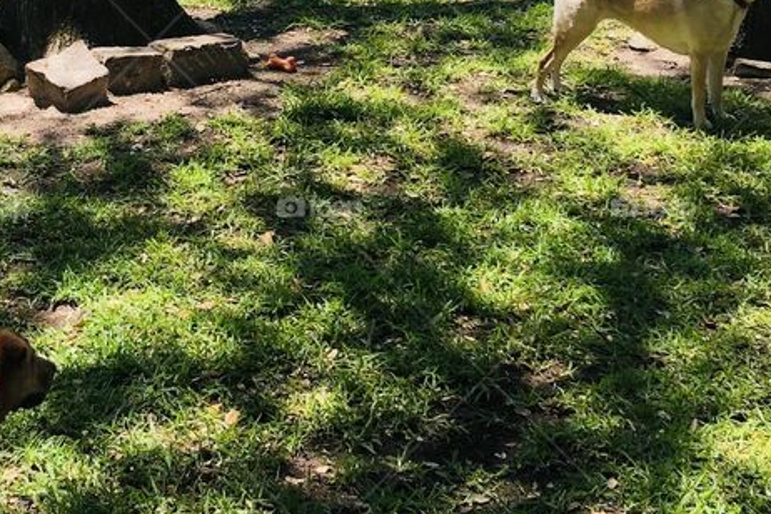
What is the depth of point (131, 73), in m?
6.922
